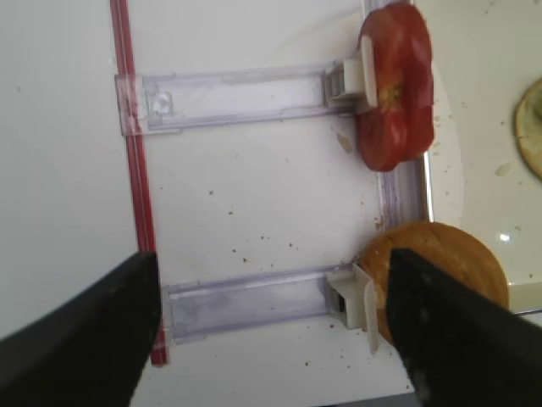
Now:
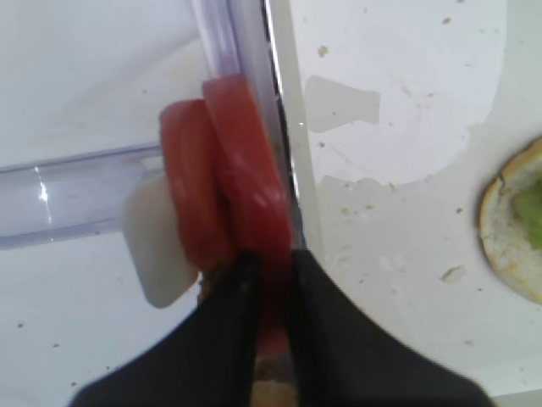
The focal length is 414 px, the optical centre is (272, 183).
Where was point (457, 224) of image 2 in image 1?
[502, 133]
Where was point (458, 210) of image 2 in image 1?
[502, 123]
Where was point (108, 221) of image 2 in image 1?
[291, 115]
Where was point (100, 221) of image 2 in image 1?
[286, 114]
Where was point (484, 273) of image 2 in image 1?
[522, 169]
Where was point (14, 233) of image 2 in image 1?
[231, 118]
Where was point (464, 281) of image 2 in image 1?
[510, 175]
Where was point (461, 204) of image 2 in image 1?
[503, 119]
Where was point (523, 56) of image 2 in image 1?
[527, 32]
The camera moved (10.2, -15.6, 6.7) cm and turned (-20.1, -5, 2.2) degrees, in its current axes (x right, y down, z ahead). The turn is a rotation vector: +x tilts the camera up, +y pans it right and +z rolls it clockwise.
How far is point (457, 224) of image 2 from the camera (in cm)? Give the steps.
In image 1: (502, 133)
Lens distortion: small
With the camera's turn undone = (502, 133) rotated by (20.1, 5, -2.2) degrees = (579, -48)
Shift in y = -48 - 224 = -272 px
Pixels from centre = -48 - 183 = -231 px
Depth = (focal length * move down - pixels from centre * move ahead) / shift = (414 * (-15.6) - (-231) * 6.7) / (-272) = (-6458.4 - (-1547.7)) / (-272) = -4910.7 / (-272) = 18.1 cm
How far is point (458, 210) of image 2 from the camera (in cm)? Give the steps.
In image 1: (502, 123)
Lens distortion: small
With the camera's turn undone = (502, 123) rotated by (20.1, 5, -2.2) degrees = (582, -62)
Shift in y = -62 - 210 = -272 px
Pixels from centre = -62 - 183 = -245 px
Depth = (focal length * move down - pixels from centre * move ahead) / shift = (414 * (-15.6) - (-245) * 6.7) / (-272) = (-6458.4 - (-1641.5)) / (-272) = -4816.9 / (-272) = 17.7 cm
